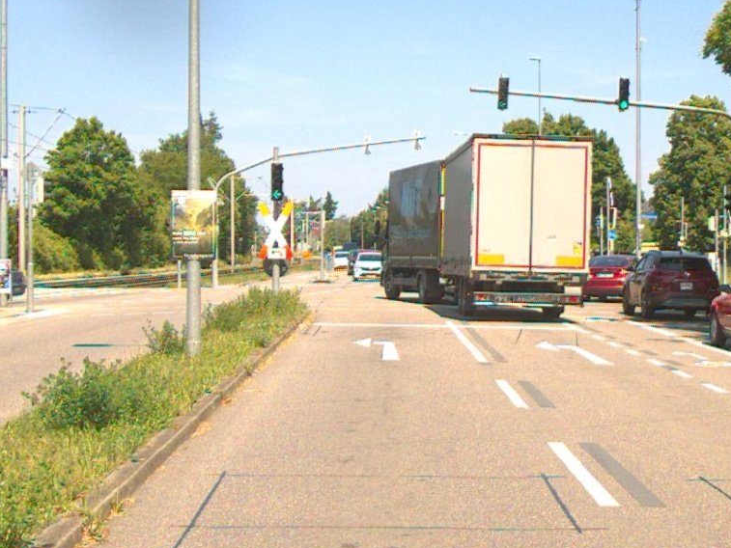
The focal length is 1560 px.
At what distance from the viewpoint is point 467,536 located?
27.8ft

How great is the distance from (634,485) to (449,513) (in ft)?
5.72

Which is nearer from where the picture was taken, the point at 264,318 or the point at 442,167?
the point at 264,318

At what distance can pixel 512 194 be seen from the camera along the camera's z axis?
32485 millimetres

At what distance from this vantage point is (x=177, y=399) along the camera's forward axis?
1438 cm

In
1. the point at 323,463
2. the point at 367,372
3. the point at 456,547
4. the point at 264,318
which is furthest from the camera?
the point at 264,318

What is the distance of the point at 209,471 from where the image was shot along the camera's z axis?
35.8 ft

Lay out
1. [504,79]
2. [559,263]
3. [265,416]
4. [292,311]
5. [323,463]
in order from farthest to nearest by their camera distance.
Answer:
[504,79]
[559,263]
[292,311]
[265,416]
[323,463]

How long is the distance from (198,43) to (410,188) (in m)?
25.4

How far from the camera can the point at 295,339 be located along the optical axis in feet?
84.4

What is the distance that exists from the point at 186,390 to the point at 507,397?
139 inches

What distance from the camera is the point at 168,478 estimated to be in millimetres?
10558

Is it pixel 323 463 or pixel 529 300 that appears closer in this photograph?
pixel 323 463

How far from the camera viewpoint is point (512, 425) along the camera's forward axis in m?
13.8

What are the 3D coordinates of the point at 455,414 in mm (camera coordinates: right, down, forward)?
(846, 1267, 14705)

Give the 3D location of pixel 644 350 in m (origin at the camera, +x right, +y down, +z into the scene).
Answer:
(4.38, 1.15, 24.34)

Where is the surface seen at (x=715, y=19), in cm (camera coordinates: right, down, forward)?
(872, -606, 3855)

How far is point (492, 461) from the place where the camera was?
37.7 ft

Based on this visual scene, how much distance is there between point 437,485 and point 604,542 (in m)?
2.14

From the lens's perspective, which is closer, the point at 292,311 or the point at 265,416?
the point at 265,416

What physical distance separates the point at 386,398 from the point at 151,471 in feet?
18.9

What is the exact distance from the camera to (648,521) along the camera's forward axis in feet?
29.3

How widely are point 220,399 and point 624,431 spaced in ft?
12.9
